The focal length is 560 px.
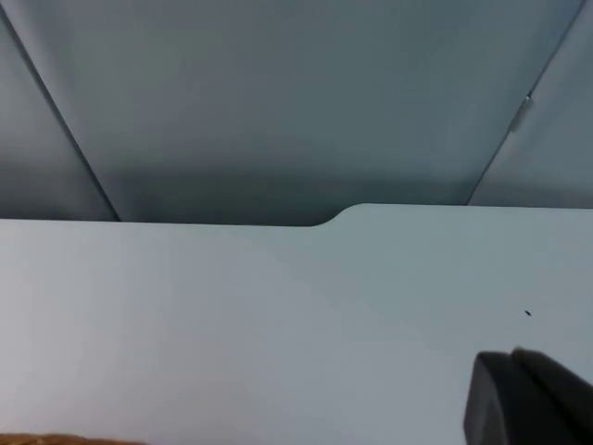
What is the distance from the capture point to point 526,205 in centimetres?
61.6

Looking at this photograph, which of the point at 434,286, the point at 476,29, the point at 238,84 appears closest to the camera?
the point at 476,29

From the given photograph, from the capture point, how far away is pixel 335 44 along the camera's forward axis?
43.0 centimetres

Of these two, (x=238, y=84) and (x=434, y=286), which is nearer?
(x=238, y=84)

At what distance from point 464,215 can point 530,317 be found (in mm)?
119

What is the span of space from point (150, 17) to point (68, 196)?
0.297 meters

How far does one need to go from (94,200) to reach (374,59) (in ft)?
1.217

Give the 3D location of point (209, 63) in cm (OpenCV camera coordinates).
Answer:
(-6.8, -14.0, 45.3)

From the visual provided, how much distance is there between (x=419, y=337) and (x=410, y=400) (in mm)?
58

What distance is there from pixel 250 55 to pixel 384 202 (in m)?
0.248

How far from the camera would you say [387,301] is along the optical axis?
536 millimetres

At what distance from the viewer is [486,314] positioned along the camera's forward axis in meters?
0.533

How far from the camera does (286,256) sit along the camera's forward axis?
1.824ft

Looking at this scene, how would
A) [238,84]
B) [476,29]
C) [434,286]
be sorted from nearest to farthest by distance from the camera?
[476,29] → [238,84] → [434,286]

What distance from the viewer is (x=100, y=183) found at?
2.031 ft

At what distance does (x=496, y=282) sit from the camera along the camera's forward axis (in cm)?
54.8

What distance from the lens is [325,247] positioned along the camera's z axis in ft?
1.844

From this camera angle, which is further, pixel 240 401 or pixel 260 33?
pixel 240 401

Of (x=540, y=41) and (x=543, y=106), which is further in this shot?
(x=543, y=106)

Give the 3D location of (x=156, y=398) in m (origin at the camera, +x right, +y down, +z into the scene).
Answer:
(-0.120, 0.137, 0.489)

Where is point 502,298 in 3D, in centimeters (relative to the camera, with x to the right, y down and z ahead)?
(19.7, 5.7, 54.1)

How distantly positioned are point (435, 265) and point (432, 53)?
0.210 m

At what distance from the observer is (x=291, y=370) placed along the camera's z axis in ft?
1.652
